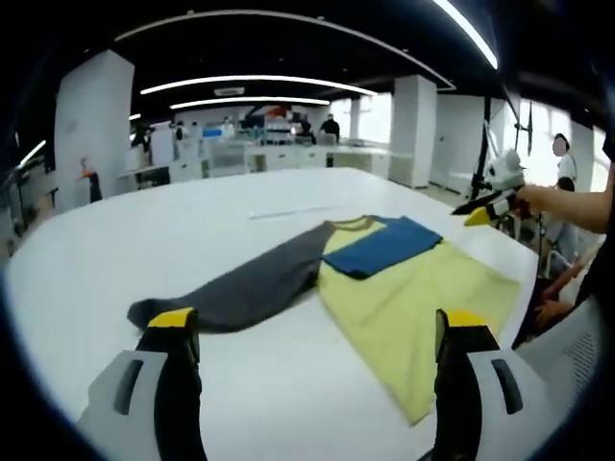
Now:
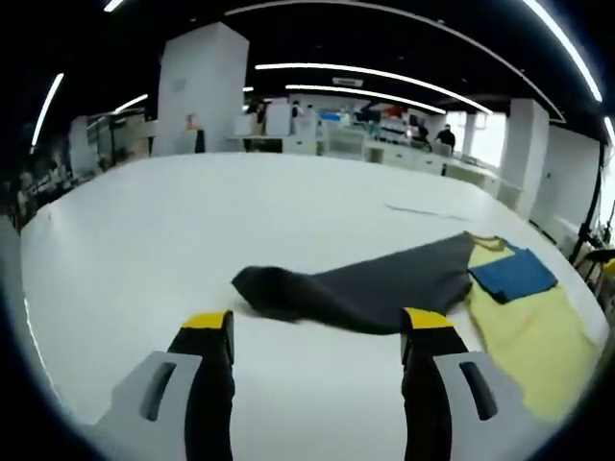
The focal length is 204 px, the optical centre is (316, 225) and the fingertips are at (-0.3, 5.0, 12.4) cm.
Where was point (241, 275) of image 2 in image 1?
[131, 310]
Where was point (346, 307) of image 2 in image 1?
[207, 321]
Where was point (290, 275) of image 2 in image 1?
[160, 302]
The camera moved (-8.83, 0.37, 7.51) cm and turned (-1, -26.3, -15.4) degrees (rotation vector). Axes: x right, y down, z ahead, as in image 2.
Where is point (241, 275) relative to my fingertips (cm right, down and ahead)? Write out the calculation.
In image 1: (131, 310)
Lens distortion: too large to triangulate
Estimated depth ≈ 19.0 cm
Right of the camera ≈ -7.4 cm
Down from the camera ≈ 4.9 cm
Offset = (right, down, depth) − fingertips = (-7.4, 4.9, 19.0) − (-0.3, 5.0, 12.4) = (-7.1, -0.1, 6.6) cm
Between the fingers? no
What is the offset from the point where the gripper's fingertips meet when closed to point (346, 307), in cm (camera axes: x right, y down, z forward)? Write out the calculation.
In image 1: (207, 321)
Lens distortion: too large to triangulate
Estimated depth ≈ 19.4 cm
Right of the camera ≈ 3.1 cm
Down from the camera ≈ 8.3 cm
Offset = (right, down, depth) − fingertips = (3.1, 8.3, 19.4) − (-0.3, 5.0, 12.4) = (3.4, 3.3, 7.0) cm
Between the fingers? no
